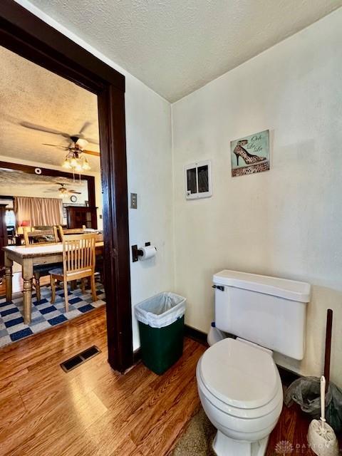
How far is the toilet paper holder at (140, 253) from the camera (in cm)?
144.5
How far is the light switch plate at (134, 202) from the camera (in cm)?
142.4
